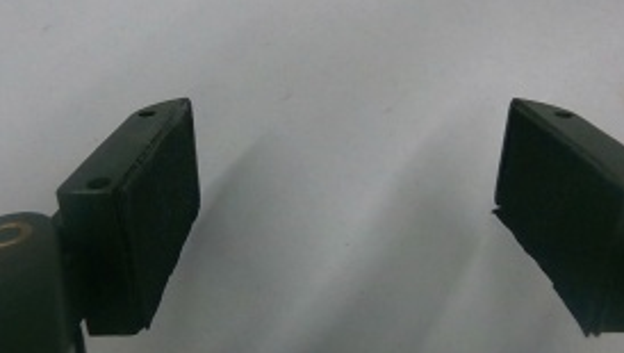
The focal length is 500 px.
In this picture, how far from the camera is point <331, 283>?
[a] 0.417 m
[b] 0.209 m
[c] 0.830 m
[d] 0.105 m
[d] 0.105 m
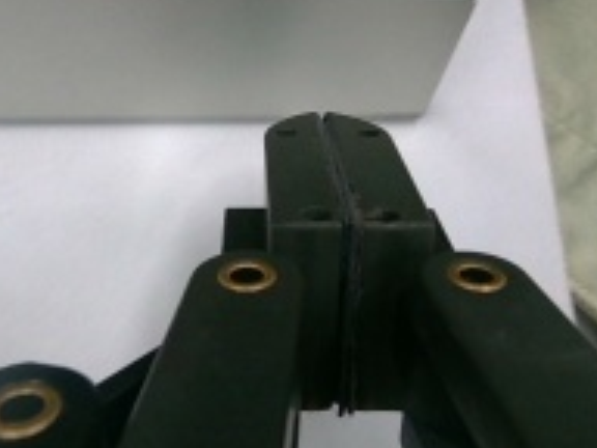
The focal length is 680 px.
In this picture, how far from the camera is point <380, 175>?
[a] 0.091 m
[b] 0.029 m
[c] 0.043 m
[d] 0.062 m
[a] 0.091 m
